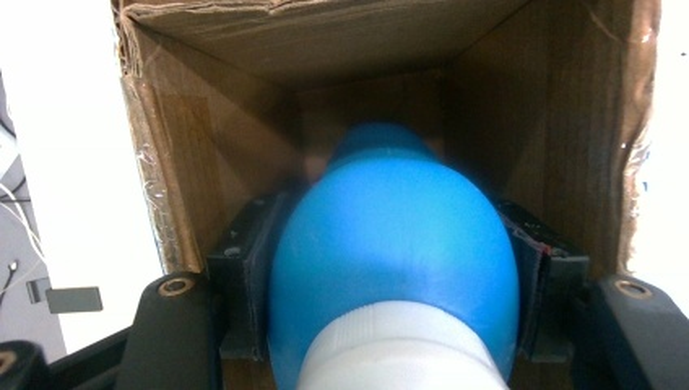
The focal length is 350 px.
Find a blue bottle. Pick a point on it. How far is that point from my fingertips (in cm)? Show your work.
Where the fingertips would meet: at (374, 219), depth ≈ 11.4 cm
Blue bottle: at (395, 236), depth ≈ 6.7 cm
Forward = object depth − fingertip depth = 6.7 − 11.4 = -4.7 cm
Right of the fingertips ≈ 0.0 cm
Down from the fingertips ≈ 0.0 cm
Straight-line distance = √(forward² + right² + down²) = √((-4.7)² + 0.0² + 0.0²) = 4.7 cm
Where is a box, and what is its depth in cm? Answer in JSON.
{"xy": [515, 77], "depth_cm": 9.6}
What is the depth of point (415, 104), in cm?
22.2
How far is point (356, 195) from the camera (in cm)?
7.2
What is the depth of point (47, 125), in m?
0.26
